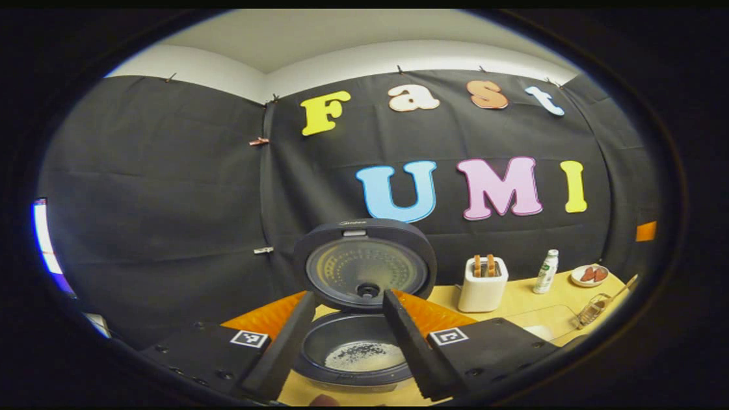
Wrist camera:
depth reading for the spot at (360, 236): 10.9 in
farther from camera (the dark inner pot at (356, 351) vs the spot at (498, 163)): the spot at (498, 163)
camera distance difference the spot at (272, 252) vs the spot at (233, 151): 5.7 in
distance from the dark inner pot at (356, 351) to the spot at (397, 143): 33.1 in
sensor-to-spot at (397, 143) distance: 33.4 in
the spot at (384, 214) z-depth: 34.4 in
